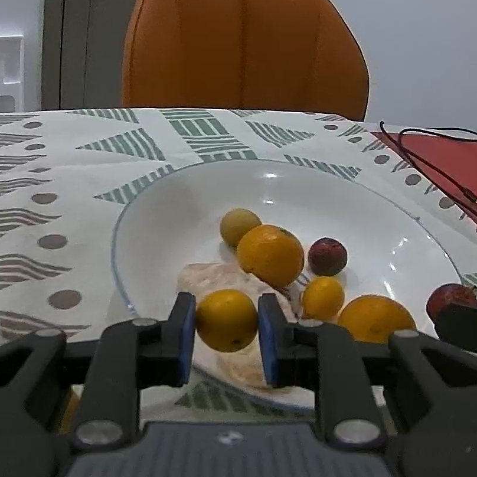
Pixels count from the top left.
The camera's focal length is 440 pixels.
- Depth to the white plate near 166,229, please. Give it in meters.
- Roughly 0.263 m from the viewpoint.
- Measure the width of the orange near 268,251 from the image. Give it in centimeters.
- I'd say 3.9 cm.
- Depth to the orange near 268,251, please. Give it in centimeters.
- It's about 24.5 cm away.
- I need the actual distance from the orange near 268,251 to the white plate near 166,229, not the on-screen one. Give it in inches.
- About 2.5 in.
